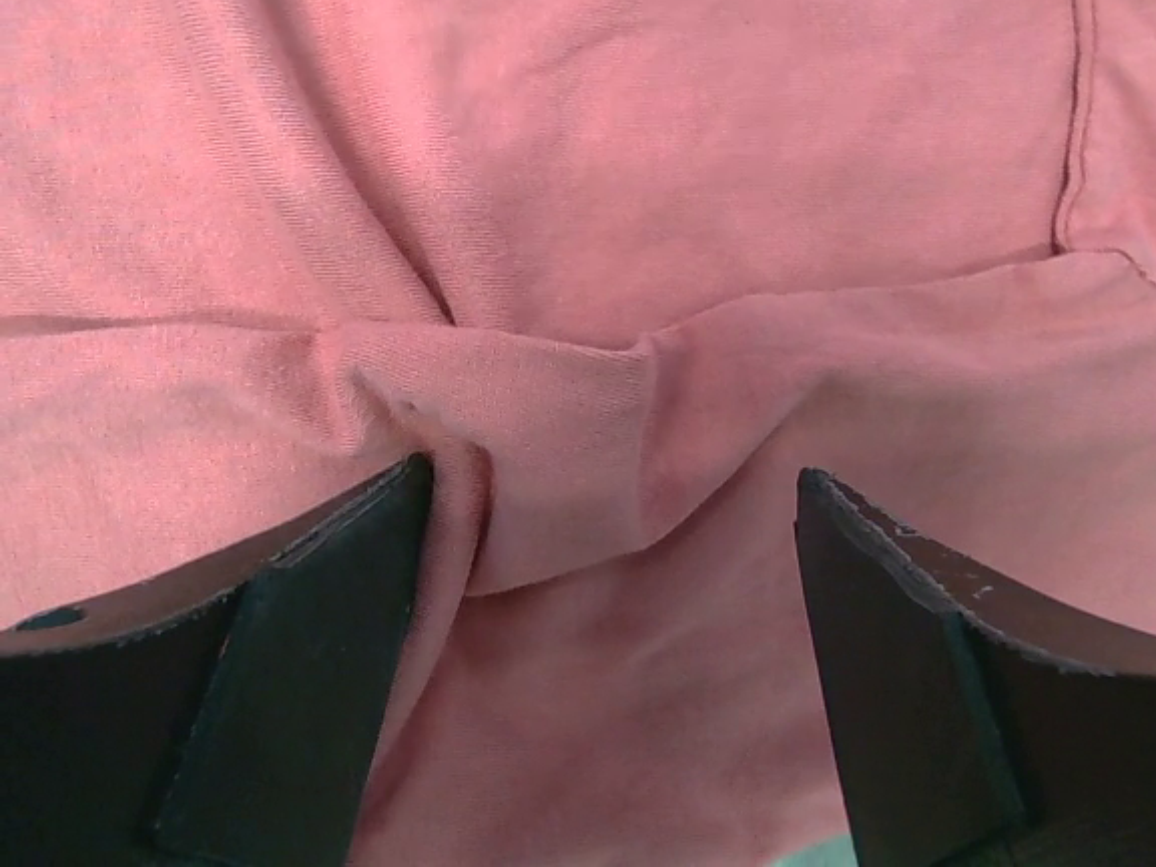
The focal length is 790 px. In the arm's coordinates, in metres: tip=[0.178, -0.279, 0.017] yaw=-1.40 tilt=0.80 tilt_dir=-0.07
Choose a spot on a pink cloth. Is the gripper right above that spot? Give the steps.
Pink cloth: pixel (639, 213)
Going straight down, the gripper lands at: (608, 483)
Error right in the image ≈ 0.007 m
Error up in the image ≈ 0.051 m
Image right, in the arm's axes = (cos(yaw), sin(yaw)) = (cos(-1.40), sin(-1.40)) = (0.170, -0.985)
Image up, in the arm's axes = (-sin(yaw), cos(yaw)) = (0.985, 0.170)
Move = error right · image right + error up · image up = 0.007 · (0.170, -0.985) + 0.051 · (0.985, 0.170) = (0.051, 0.002) m
New position = tip + move = (0.178, -0.279) + (0.051, 0.002) = (0.229, -0.277) m
Distance to move = √(0.051² + 0.002²) = 0.051 m
Lined up (within 0.02 m)? 0.051 ≥ 0.02, so no
